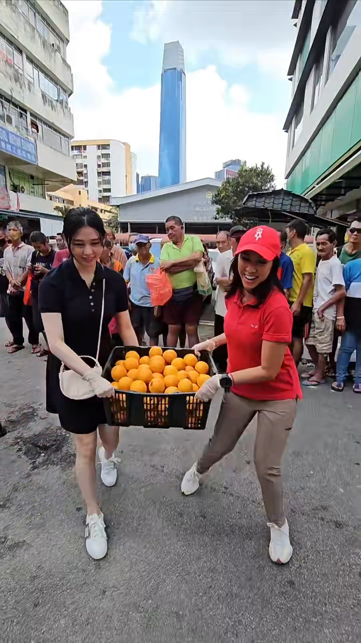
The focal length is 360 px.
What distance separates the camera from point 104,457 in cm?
269

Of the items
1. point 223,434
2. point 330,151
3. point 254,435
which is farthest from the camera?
point 330,151

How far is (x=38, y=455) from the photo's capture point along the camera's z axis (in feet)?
9.96

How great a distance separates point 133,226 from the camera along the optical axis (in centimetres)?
3159

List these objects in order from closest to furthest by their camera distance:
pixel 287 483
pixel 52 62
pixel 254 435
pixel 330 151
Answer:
pixel 287 483 < pixel 254 435 < pixel 330 151 < pixel 52 62

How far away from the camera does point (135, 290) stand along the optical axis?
17.0ft

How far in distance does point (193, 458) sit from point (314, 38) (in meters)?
19.7

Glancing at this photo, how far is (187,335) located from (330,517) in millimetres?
2940

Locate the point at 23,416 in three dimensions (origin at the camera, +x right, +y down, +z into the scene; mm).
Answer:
(-1627, 983, 3711)

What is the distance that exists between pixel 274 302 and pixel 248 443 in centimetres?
190

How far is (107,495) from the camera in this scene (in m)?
2.56

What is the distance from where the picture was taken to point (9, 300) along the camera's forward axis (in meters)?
5.94

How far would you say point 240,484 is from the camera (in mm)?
2682

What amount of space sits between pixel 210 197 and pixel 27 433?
97.5 feet

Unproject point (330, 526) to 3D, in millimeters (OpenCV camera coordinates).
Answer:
(963, 1310, 2299)

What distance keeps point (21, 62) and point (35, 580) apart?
2879 centimetres

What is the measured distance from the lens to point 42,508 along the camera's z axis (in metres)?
2.42

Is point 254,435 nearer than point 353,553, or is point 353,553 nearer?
point 353,553

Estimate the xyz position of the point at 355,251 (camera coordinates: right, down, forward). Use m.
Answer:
(2.12, -0.84, 4.36)

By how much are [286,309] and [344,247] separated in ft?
11.3

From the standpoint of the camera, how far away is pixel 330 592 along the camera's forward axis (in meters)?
1.86

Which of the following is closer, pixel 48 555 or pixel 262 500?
pixel 48 555

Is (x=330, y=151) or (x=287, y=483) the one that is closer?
(x=287, y=483)
